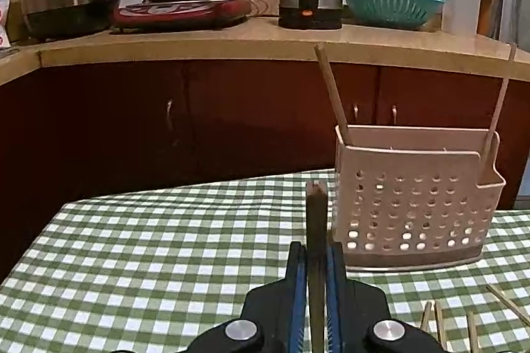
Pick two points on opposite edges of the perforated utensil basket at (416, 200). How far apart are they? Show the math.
Physical size ≈ 15.4 cm
Edges: (418, 268), (421, 127)
Size in pixels = √((421 − 418)² + (268 − 127)²) = 141 px
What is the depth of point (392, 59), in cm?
67.3
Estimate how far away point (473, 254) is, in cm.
42.1
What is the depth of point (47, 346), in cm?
26.6
